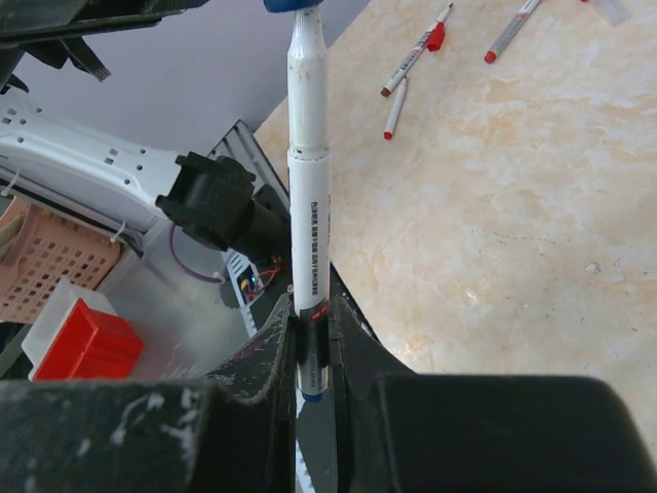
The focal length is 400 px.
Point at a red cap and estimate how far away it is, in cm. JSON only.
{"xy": [434, 41], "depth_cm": 46.5}
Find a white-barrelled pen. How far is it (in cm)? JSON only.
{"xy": [397, 103], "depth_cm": 46.8}
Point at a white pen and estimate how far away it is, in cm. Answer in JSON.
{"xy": [309, 161], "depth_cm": 9.1}
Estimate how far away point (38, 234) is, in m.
0.682
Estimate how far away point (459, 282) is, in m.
0.341
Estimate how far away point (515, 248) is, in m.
0.323
